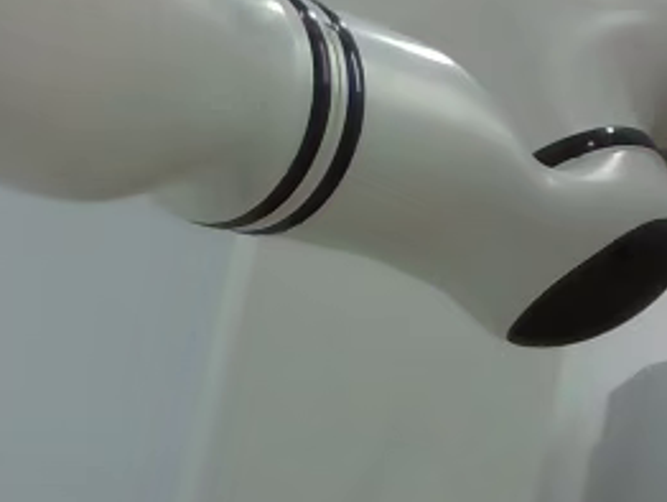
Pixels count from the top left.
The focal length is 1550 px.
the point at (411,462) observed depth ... 199 cm.
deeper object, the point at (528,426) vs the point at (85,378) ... The point at (528,426).
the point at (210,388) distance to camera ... 86 cm.
